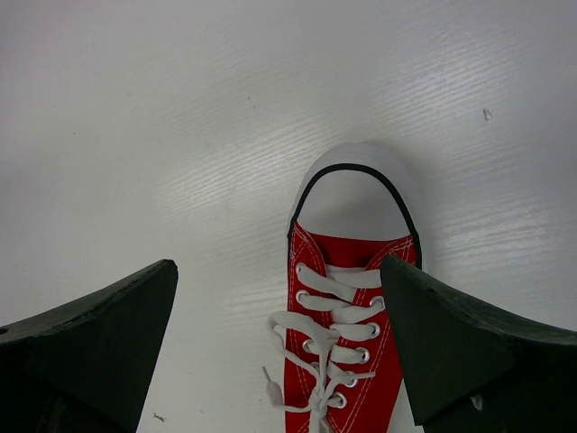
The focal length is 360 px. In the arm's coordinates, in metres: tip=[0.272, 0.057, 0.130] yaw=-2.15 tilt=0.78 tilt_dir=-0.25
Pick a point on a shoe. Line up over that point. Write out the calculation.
Shoe: at (352, 220)
Where the gripper would land: (314, 237)
Offset right in the image: about 0.022 m
Offset up in the image: about 0.011 m
Image right, in the arm's axes = (cos(yaw), sin(yaw)) = (cos(-2.15), sin(-2.15)) = (-0.547, -0.837)
Image up, in the arm's axes = (-sin(yaw), cos(yaw)) = (0.837, -0.547)
Move = offset right * image right + offset up * image up = 0.022 * (-0.547, -0.837) + 0.011 * (0.837, -0.547) = (-0.003, -0.024) m
New position = tip + move = (0.272, 0.057) + (-0.003, -0.024) = (0.269, 0.033) m
Distance to move = sqrt((-0.003)^2 + (-0.024)^2) = 0.024 m
Lined up before moving (within 0.02 m)? 0.024 >= 0.02, so no
